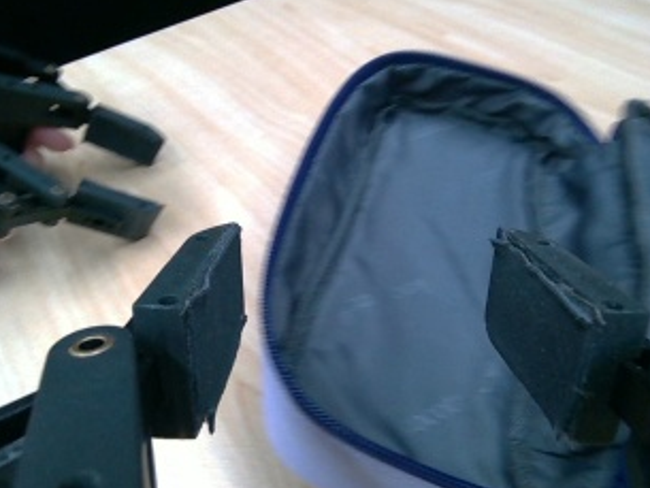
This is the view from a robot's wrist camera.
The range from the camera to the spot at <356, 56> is 14 in.
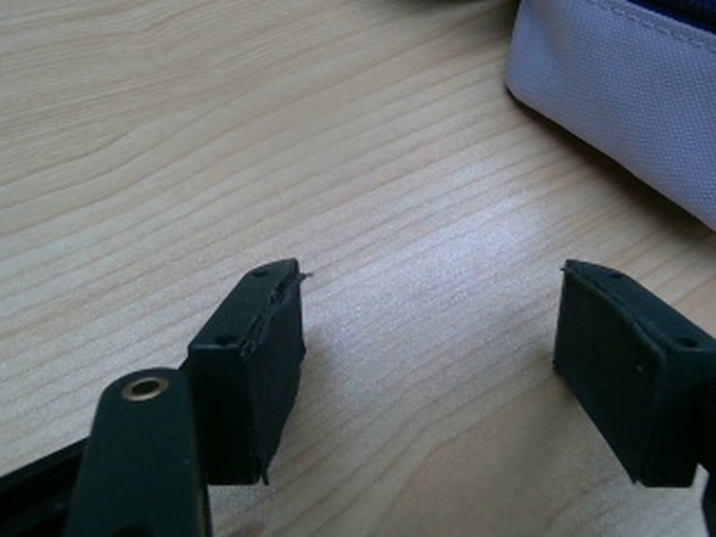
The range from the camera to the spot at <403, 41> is 6 in.
